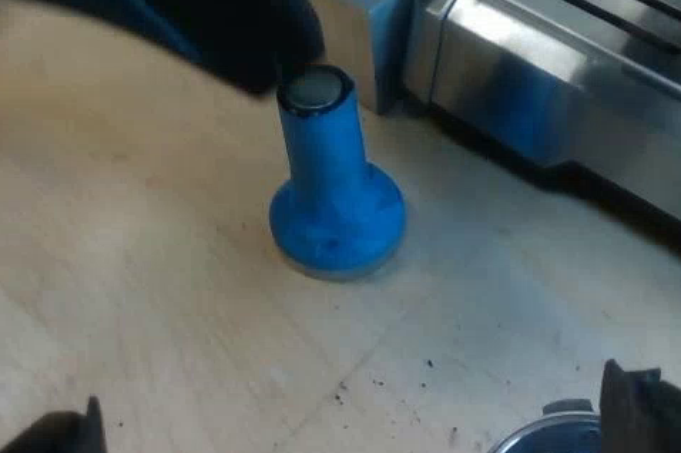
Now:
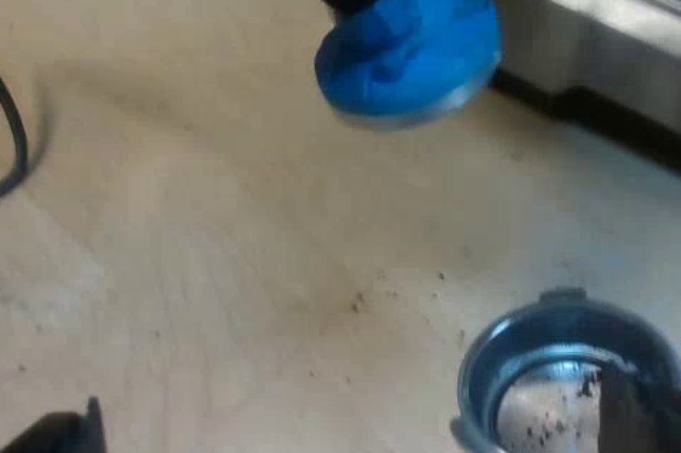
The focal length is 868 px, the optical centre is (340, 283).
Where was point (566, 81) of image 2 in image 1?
[556, 156]
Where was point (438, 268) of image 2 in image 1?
[425, 354]
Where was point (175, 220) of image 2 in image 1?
[139, 290]
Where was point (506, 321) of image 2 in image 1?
[514, 437]
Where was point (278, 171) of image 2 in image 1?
[250, 238]
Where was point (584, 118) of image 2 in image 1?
[572, 190]
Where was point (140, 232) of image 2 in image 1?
[99, 305]
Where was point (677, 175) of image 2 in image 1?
[670, 256]
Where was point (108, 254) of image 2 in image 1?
[64, 329]
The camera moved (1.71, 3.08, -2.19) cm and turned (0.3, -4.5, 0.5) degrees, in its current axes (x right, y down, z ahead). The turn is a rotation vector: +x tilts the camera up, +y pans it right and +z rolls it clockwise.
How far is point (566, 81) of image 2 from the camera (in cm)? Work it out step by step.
Match in image 1: (556, 156)
Lens distortion: small
Without the rotation = (556, 156) rotated by (-0.3, 4.5, -0.5) degrees = (629, 156)
Disparity in y = 156 - 81 = 75 px
Pixels from centre = 156 - 283 = -127 px
Depth = (focal length * move down - pixels from centre * move ahead) / disparity = (868 * 3.08 - (-127) * (-2.19)) / 75 = (2673.44 - 278.13) / 75 = 2395.31 / 75 = 31.9 cm
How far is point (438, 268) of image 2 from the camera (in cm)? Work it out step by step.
Match in image 1: (425, 354)
Lens distortion: small
Without the rotation = (425, 354) rotated by (-0.3, 4.5, -0.5) degrees = (495, 358)
Disparity in y = 358 - 268 = 90 px
Pixels from centre = 358 - 283 = 75 px
Depth = (focal length * move down - pixels from centre * move ahead) / disparity = (868 * 3.08 - 75 * (-2.19)) / 90 = (2673.44 - (-164.25)) / 90 = 2837.69 / 90 = 31.5 cm
